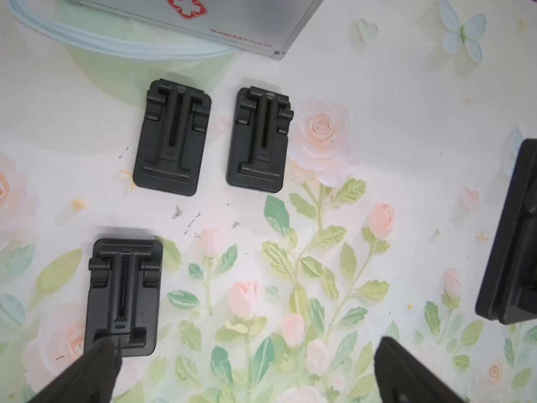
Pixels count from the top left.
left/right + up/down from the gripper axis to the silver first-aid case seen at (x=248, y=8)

The alignment correction needed for the silver first-aid case seen at (x=248, y=8) in the end effector's frame is 0.001 metres left and 0.129 metres up.

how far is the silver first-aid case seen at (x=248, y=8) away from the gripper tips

About 0.294 metres from the silver first-aid case seen at (x=248, y=8).

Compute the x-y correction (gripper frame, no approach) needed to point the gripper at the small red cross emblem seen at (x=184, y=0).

To center the small red cross emblem seen at (x=184, y=0) on the tool axis, the gripper moves 0.065 metres left and 0.135 metres up.

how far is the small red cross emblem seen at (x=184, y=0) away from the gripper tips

About 0.303 metres from the small red cross emblem seen at (x=184, y=0).

